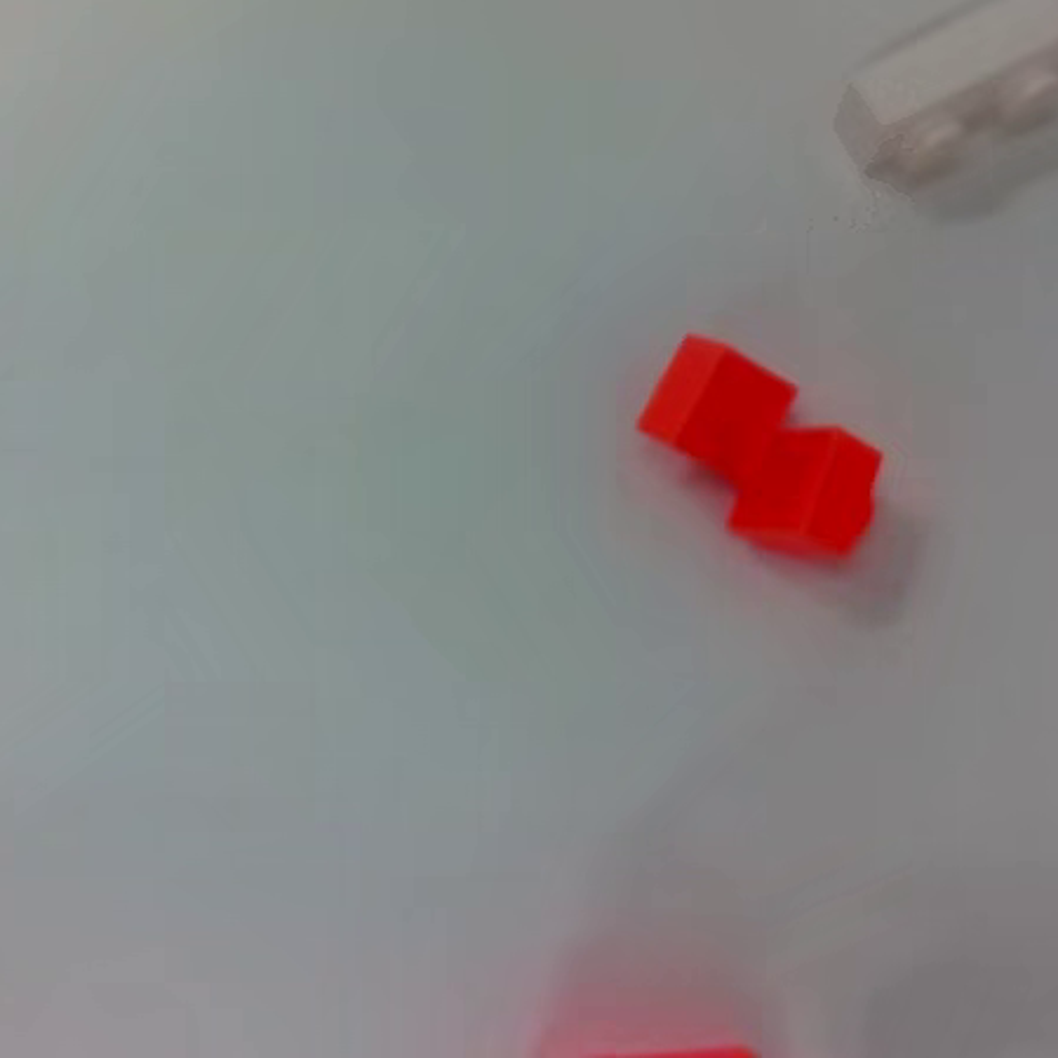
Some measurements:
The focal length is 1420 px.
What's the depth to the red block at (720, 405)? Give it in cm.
20.5 cm
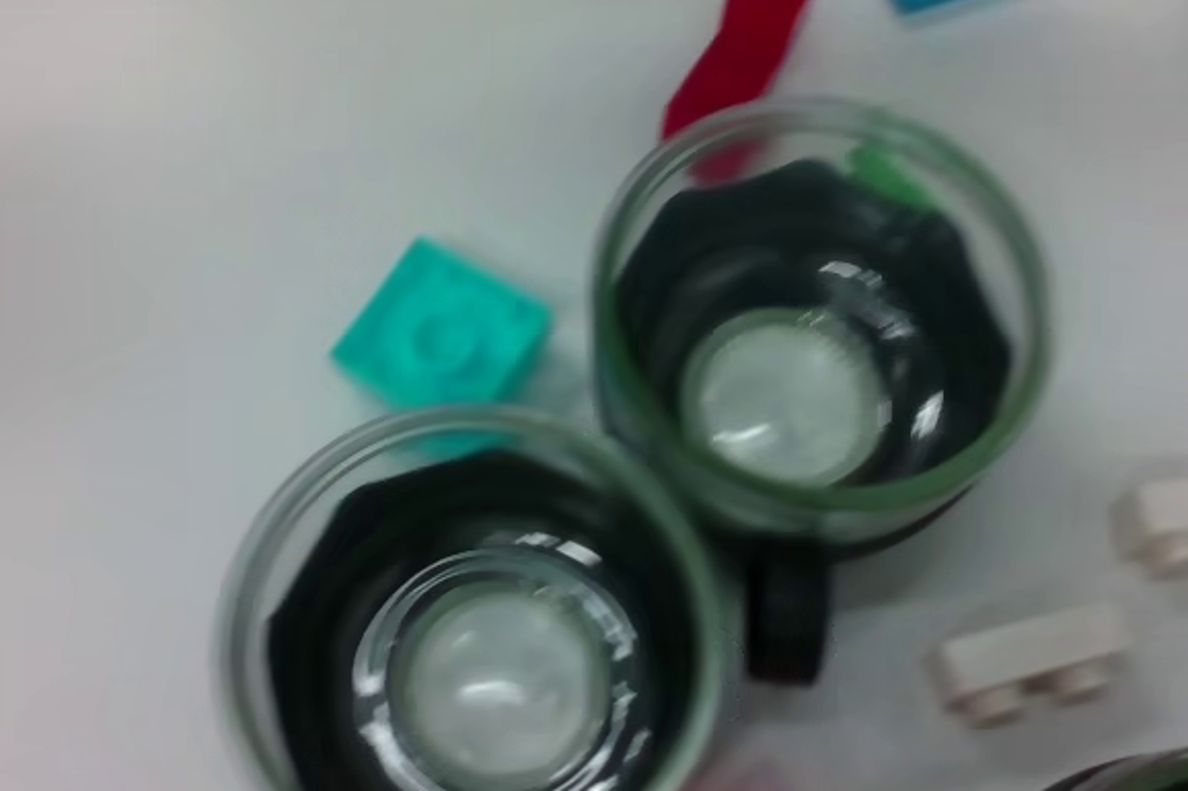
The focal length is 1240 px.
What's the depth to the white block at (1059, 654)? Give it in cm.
22.1 cm
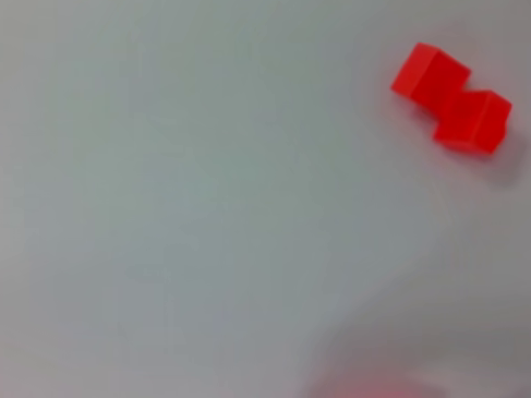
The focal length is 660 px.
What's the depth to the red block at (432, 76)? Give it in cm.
19.3 cm
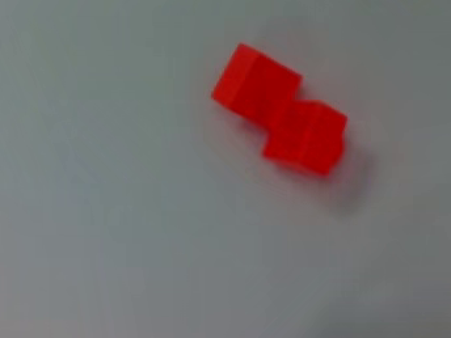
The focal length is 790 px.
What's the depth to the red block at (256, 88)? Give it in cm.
19.4 cm
